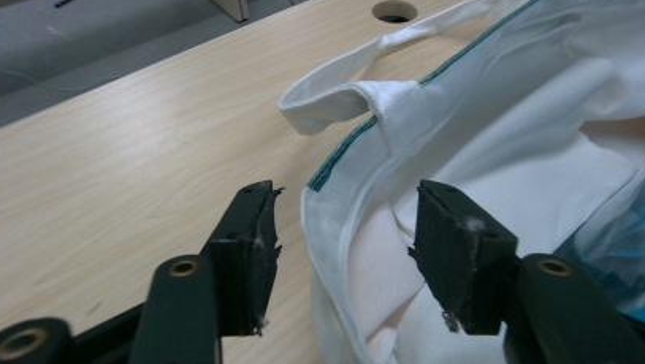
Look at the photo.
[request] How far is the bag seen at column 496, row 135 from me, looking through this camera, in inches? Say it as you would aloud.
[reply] ten inches
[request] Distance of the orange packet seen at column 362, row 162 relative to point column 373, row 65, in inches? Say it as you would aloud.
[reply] not found
